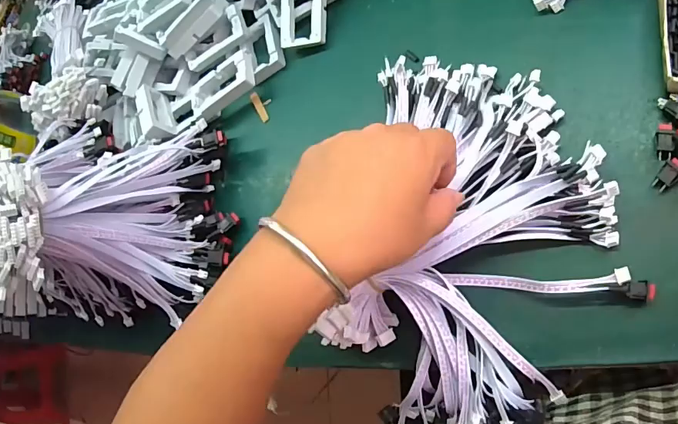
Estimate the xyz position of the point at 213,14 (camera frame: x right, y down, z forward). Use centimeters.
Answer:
(-13.2, -18.8, 41.9)

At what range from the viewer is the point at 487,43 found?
1.129 feet

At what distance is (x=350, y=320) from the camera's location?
29.9 cm

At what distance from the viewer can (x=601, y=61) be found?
0.982 ft

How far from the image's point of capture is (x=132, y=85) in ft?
1.538

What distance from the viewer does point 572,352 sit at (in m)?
0.268

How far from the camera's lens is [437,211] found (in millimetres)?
260

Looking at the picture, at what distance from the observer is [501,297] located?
0.296m

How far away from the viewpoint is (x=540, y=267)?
0.926 feet

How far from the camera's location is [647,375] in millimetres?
288
